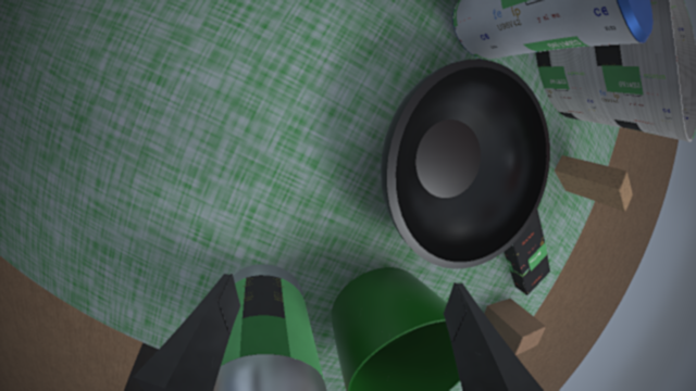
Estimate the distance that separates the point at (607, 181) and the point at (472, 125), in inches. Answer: 5.5
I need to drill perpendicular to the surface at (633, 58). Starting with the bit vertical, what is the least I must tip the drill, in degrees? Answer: 89
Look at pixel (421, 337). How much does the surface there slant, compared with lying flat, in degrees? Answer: 84
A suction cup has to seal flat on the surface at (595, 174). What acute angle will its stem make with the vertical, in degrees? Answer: 90
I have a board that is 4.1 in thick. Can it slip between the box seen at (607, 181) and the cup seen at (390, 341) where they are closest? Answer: Yes
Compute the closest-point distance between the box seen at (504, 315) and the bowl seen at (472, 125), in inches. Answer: 3.9
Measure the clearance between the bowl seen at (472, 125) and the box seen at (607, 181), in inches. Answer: 2.8
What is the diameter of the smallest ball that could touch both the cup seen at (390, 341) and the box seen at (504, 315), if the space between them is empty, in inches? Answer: 3.1
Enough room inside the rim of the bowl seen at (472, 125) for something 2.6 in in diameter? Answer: Yes
